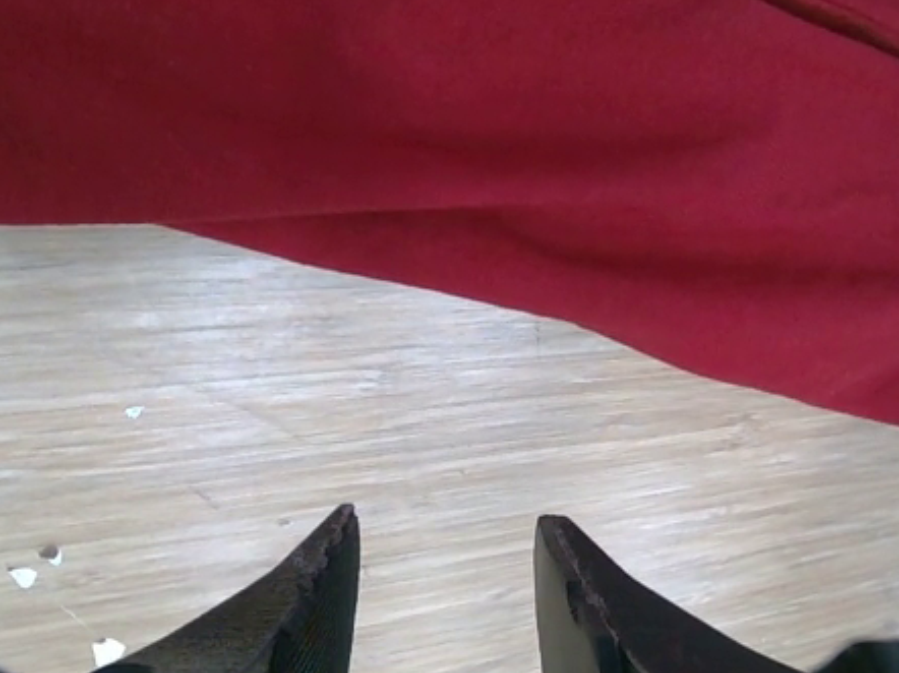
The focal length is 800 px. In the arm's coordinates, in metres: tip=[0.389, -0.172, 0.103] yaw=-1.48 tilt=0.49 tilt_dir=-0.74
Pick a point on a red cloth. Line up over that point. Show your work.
Red cloth: pixel (804, 163)
Spot straight below the gripper: (336, 331)
Gap right in the picture ≈ 0.144 m
Gap up in the picture ≈ 0.036 m
Picture right, in the arm's axes = (cos(yaw), sin(yaw)) = (cos(-1.48), sin(-1.48)) = (0.091, -0.996)
Picture up, in the arm's axes = (-sin(yaw), cos(yaw)) = (0.996, 0.091)
Move = gap right * picture right + gap up * picture up = 0.144 * (0.091, -0.996) + 0.036 * (0.996, 0.091) = (0.049, -0.140) m
Target = tip + move = (0.389, -0.172) + (0.049, -0.140) = (0.438, -0.312) m
Distance to move = sqrt(0.049^2 + (-0.140)^2) = 0.148 m
Already lined up (within 0.02 m)? 0.148 >= 0.02, so no
